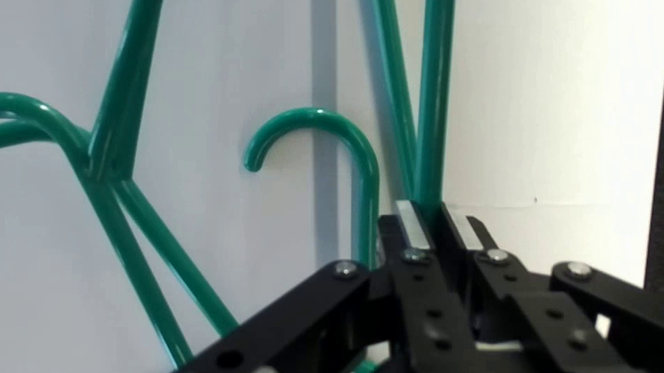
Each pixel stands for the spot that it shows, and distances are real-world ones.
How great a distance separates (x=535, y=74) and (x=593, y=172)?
0.05m

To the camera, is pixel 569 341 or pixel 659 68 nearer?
pixel 569 341

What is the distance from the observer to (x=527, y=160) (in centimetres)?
20.1

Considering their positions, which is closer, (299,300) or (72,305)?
(299,300)

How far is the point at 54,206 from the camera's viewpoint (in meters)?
0.24

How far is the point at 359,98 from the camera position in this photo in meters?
0.21

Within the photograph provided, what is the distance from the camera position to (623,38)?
0.612 feet

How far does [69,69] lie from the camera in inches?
8.75

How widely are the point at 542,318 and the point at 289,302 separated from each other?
53 millimetres

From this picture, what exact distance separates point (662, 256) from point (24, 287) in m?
1.06

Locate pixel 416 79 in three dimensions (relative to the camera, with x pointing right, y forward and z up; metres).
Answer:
(0.036, 0.200, 0.045)

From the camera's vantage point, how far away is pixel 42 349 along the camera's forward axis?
0.26 metres

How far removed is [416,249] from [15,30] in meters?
0.21

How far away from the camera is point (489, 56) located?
0.20m

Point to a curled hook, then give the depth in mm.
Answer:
(312, 117), 207 mm

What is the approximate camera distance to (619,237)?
202 mm

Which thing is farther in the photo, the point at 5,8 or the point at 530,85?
the point at 5,8

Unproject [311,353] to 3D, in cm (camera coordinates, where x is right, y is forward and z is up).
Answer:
(-0.4, 10.3, -3.6)
